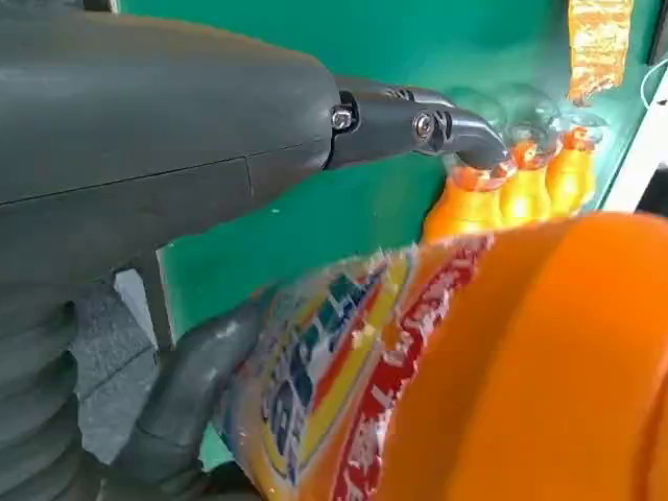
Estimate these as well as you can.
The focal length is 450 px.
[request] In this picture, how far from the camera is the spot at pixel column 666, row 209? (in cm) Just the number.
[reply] 90.5
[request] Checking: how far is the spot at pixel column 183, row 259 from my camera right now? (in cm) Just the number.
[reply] 27.3
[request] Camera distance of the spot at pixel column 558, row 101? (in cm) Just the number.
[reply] 47.2
